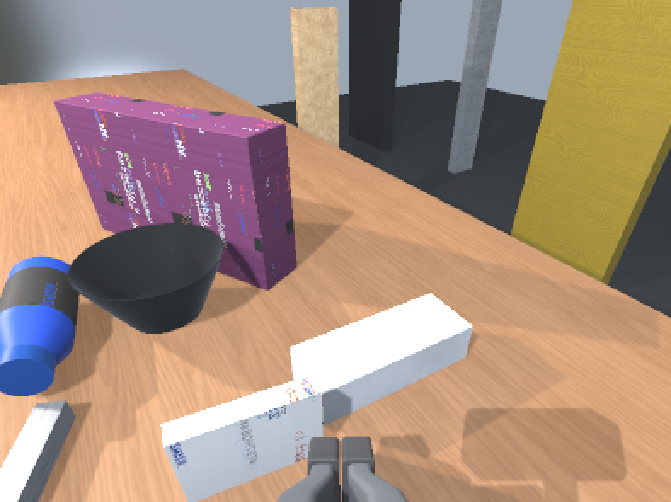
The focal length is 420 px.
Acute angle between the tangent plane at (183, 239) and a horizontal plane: 64 deg
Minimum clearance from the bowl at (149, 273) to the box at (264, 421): 10.3 centimetres
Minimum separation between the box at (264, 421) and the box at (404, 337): 0.6 centimetres
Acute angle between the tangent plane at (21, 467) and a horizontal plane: 1 deg
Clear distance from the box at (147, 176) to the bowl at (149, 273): 0.7 centimetres
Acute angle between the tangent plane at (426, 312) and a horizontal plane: 0 deg
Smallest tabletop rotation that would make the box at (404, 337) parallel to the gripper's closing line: 29 deg
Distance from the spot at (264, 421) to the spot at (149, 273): 21.0 centimetres
